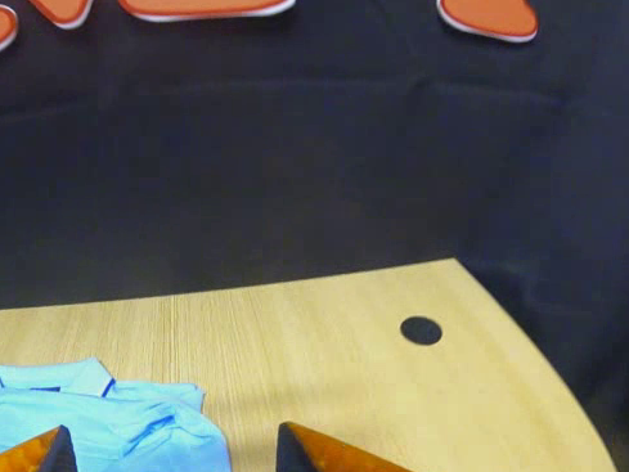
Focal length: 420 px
distance from the light blue polo shirt near column 108, row 462 to the wooden table near column 314, row 353 (millimeters)?
Answer:
244 millimetres
How far does pixel column 120, row 380 lie from the point of view of this shot (millimeters)?
Answer:
368 millimetres
So how far away from us is the light blue polo shirt near column 108, row 462 in this picture (millimeters)?
Answer:
266 millimetres
